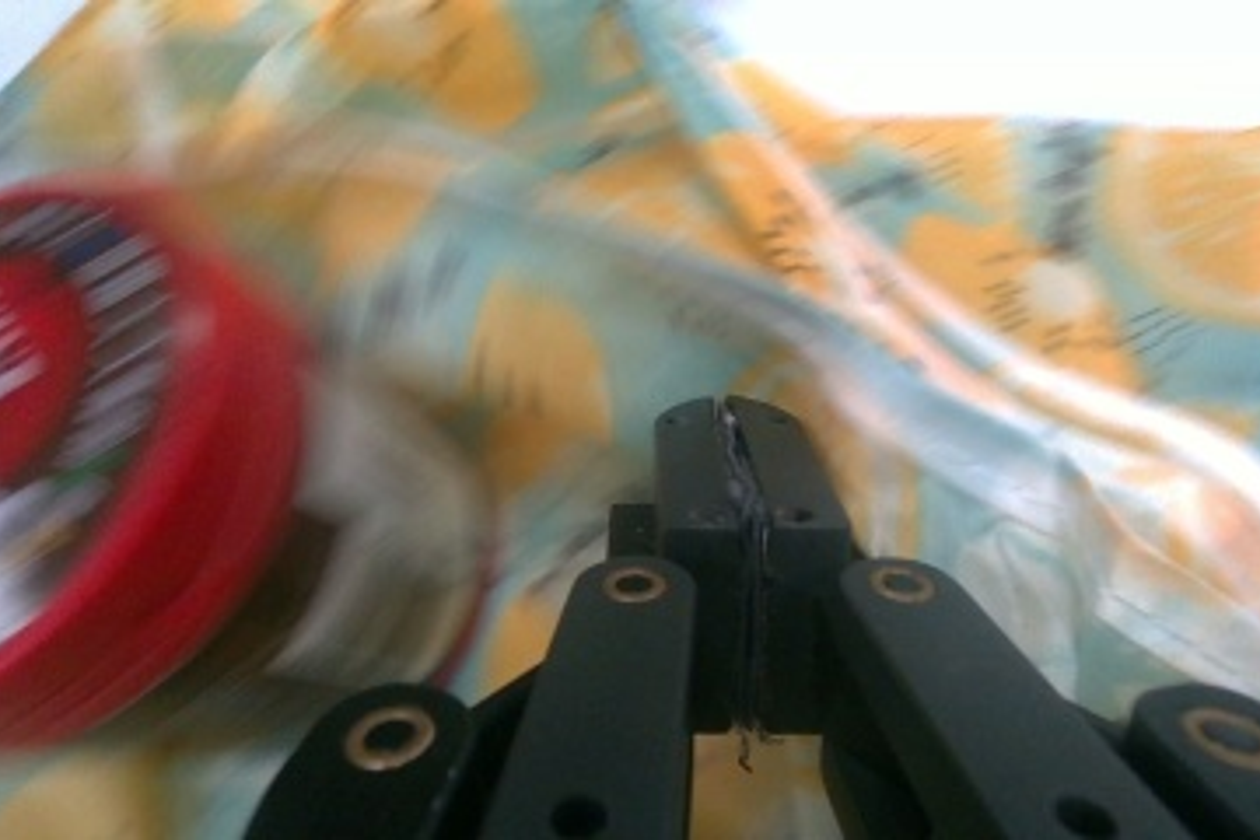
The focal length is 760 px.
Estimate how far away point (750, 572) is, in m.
0.078
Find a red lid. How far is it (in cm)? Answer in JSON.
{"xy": [75, 456], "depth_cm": 7.1}
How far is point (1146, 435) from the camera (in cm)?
11.0
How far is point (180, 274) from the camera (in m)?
0.080
